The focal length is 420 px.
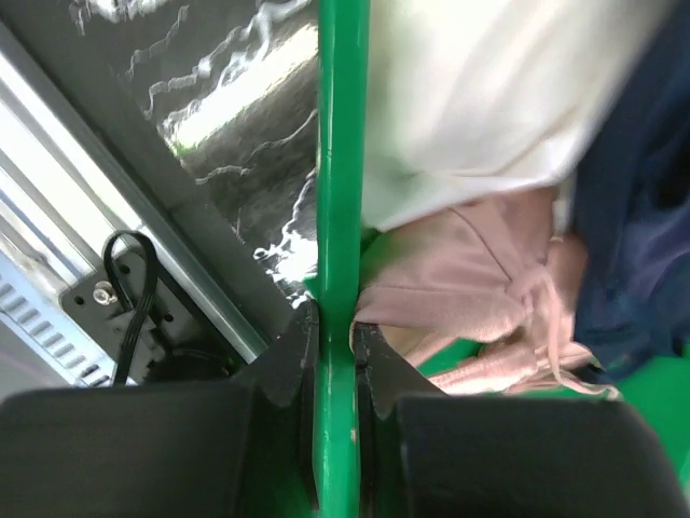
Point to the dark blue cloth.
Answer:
[636,216]

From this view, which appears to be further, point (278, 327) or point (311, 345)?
point (278, 327)

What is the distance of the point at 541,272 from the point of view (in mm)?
186

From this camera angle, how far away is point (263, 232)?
257mm

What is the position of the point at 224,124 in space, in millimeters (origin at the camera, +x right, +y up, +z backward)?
(-68, 77, -233)

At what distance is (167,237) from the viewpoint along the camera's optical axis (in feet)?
0.858

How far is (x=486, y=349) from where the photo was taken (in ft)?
0.684

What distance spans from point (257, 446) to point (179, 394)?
0.054ft

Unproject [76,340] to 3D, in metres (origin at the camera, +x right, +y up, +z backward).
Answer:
(-0.183, -0.052, -0.281)

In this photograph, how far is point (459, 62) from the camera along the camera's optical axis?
0.146m

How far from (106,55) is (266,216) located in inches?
4.73

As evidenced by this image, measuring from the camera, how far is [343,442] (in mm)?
141

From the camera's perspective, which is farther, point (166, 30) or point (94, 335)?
point (94, 335)

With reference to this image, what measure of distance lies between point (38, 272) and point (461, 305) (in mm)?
258

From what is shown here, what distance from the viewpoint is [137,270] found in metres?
0.252

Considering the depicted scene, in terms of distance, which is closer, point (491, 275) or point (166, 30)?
point (491, 275)

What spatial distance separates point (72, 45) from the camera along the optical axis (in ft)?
0.731

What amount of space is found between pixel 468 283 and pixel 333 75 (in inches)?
3.95

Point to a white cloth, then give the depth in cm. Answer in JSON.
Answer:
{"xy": [473, 97], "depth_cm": 14.9}
